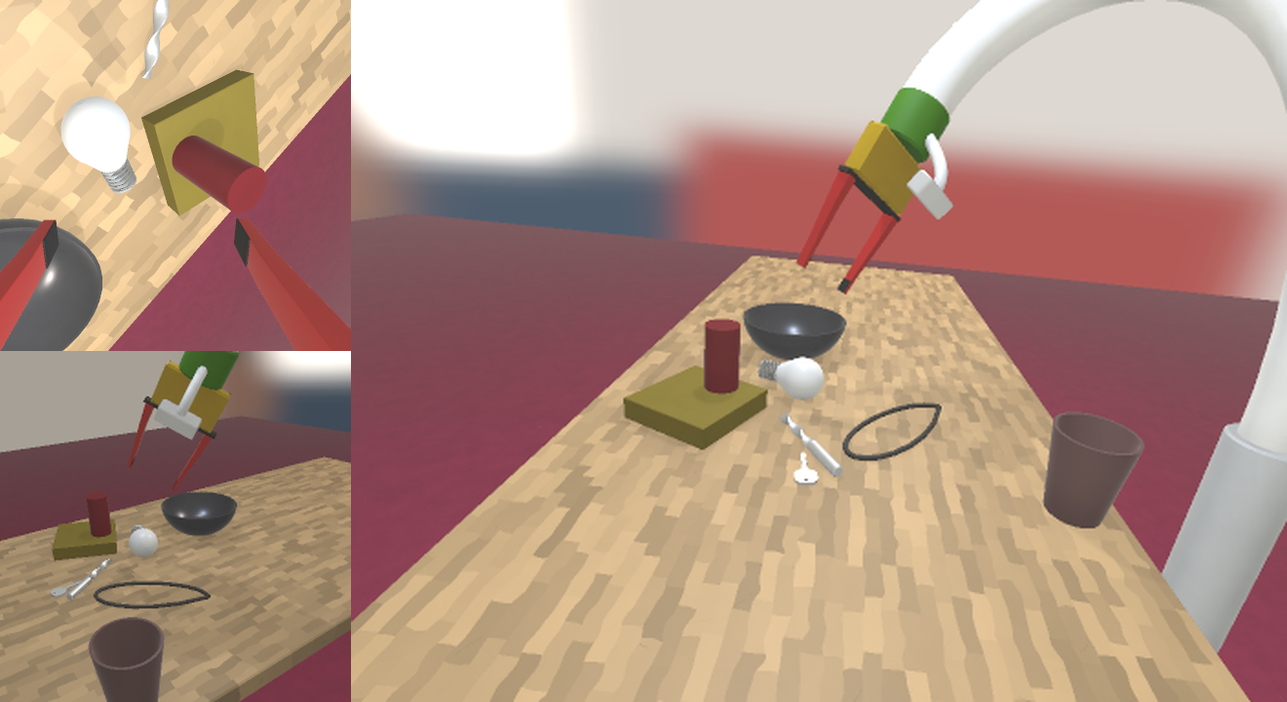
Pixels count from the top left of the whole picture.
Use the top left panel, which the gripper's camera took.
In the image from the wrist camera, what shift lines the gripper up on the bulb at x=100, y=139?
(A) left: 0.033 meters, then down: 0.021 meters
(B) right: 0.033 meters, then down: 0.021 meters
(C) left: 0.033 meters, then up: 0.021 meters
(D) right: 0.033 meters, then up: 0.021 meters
(C)
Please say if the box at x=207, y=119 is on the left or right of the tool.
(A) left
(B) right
(B)
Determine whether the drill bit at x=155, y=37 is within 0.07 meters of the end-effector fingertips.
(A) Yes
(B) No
(B)
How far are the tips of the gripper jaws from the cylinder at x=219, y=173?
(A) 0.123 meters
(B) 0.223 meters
(A)
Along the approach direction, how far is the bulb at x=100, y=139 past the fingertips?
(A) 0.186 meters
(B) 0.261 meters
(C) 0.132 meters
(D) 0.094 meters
(D)
